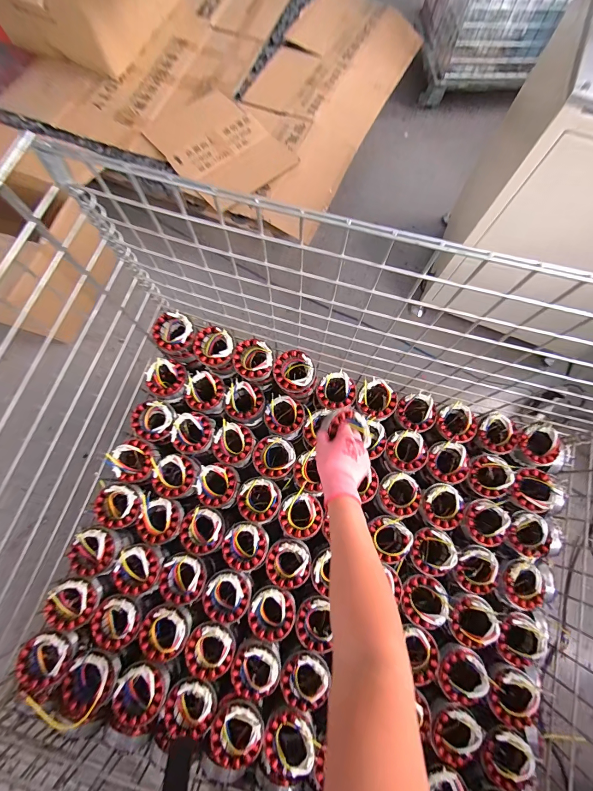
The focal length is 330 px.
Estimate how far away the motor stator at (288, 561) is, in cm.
63.4
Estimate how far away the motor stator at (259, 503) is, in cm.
67.3
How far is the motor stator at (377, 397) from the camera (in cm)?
73.3
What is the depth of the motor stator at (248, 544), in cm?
64.4
